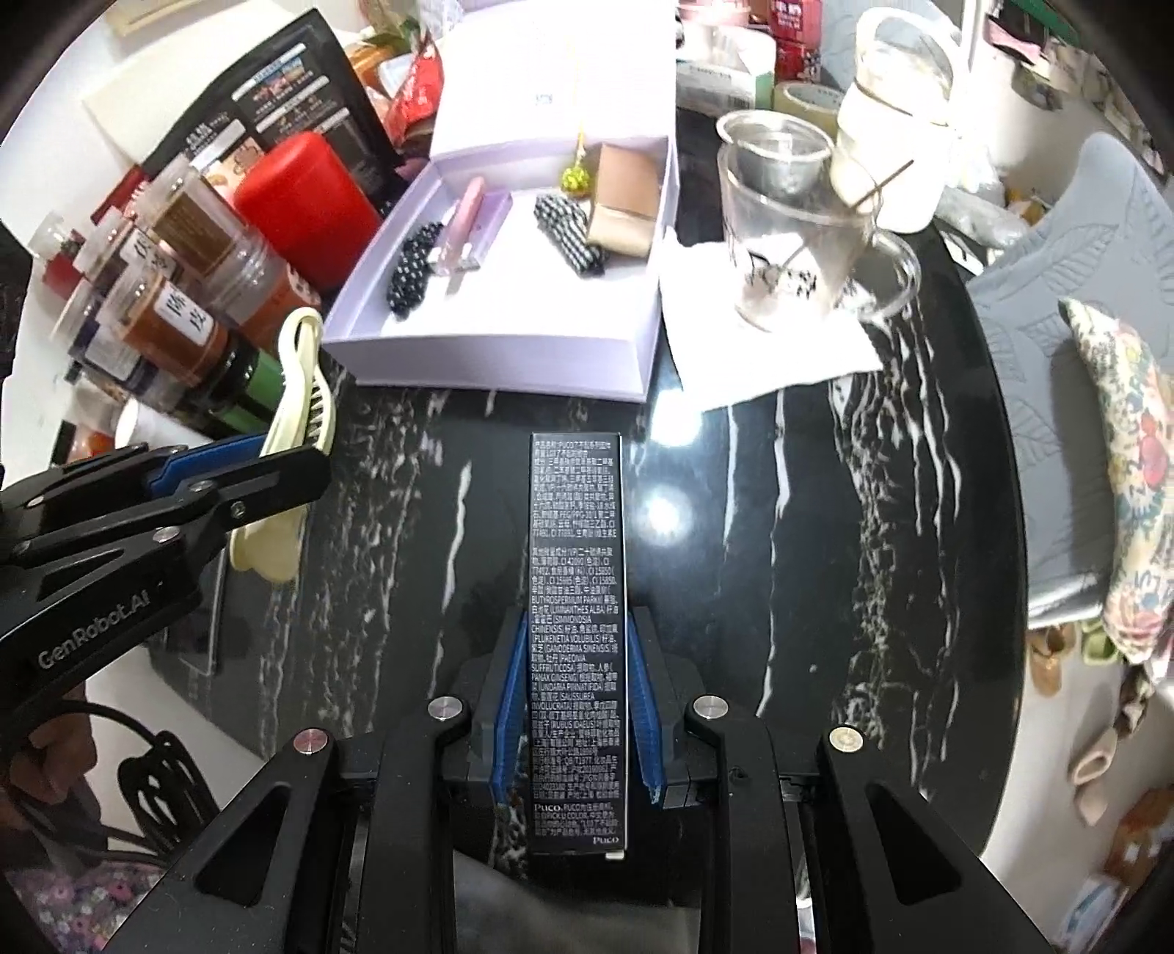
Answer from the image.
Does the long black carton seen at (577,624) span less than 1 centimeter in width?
Nope

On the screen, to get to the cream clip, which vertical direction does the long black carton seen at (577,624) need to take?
up

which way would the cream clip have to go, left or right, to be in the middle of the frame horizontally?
right

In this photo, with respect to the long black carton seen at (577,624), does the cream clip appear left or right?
left

